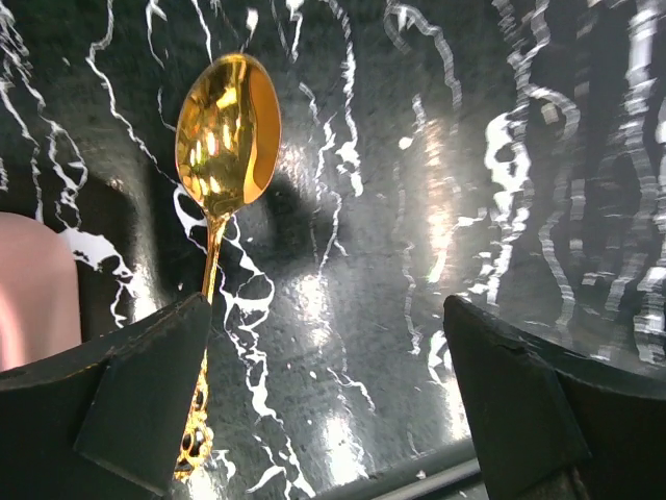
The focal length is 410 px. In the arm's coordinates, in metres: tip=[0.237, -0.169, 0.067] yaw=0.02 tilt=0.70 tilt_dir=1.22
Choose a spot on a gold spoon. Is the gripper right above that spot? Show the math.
Gold spoon: pixel (227, 119)
Going straight down, the gripper lands at: (294, 266)
Gap right in the image ≈ -0.033 m
Gap up in the image ≈ 0.067 m
Image right, in the arm's axes = (cos(yaw), sin(yaw)) = (cos(0.02), sin(0.02)) = (1.000, 0.020)
Image up, in the arm's axes = (-sin(yaw), cos(yaw)) = (-0.020, 1.000)
Move = gap right * image right + gap up * image up = -0.033 * (1.000, 0.020) + 0.067 * (-0.020, 1.000) = (-0.034, 0.066) m
New position = tip + move = (0.237, -0.169) + (-0.034, 0.066) = (0.203, -0.103) m
Length of the move = sqrt((-0.034)^2 + 0.066^2) = 0.074 m
Lined up (within 0.02 m)? 0.074 >= 0.02, so no
